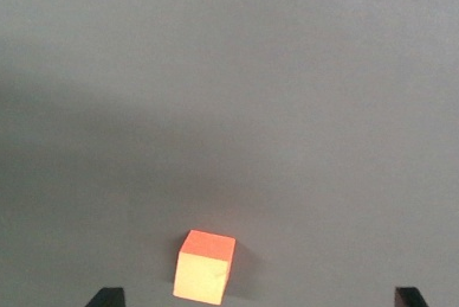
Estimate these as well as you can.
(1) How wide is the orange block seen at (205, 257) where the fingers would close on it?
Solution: 63 mm.
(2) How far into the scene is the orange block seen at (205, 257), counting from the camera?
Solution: 556 mm.
